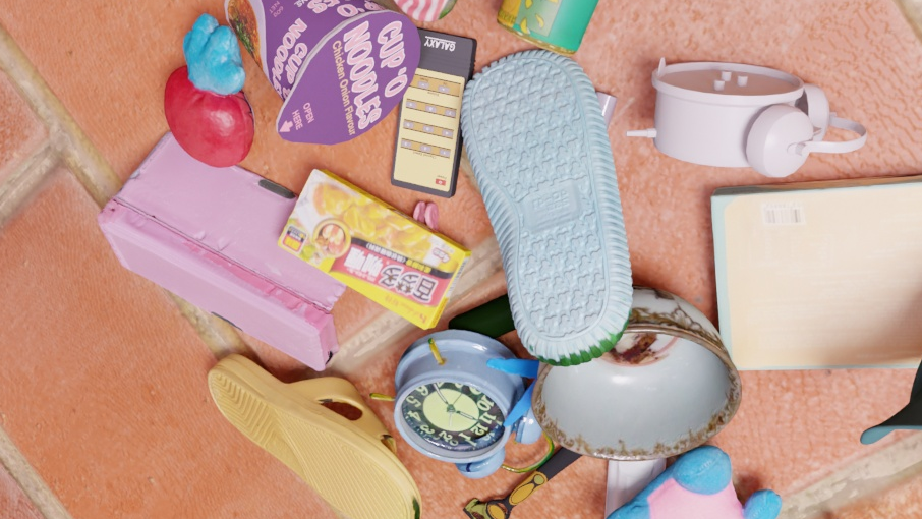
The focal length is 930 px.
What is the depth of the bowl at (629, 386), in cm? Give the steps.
Edges: (557, 444), (708, 319)
Real size parallel to the image plane ≈ 15.5 cm
Size in the image = √((708 - 557)² + (444 - 319)²) = 196 px
Depth = focal length × real size / size in the image = 930 × 15.5 / 196 = 73.5 cm
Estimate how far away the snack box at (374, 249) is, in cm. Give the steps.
Edges: (294, 204), (451, 293)
Real size parallel to the image plane ≈ 15.3 cm
Size in the image = √((451 - 294)² + (293 - 204)²) = 180 px
Depth = focal length × real size / size in the image = 930 × 15.3 / 180 = 79.0 cm
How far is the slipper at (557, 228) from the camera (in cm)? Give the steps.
Edges: (511, 54), (597, 358)
Real size parallel to the image plane ≈ 23.8 cm
Size in the image = √((597 - 511)² + (358 - 54)²) = 316 px
Depth = focal length × real size / size in the image = 930 × 23.8 / 316 = 70.0 cm
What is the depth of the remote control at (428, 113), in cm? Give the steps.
Edges: (443, 32), (422, 192)
Real size parallel to the image plane ≈ 13.5 cm
Size in the image = √((443 - 422)² + (192 - 32)²) = 161 px
Depth = focal length × real size / size in the image = 930 × 13.5 / 161 = 78.0 cm
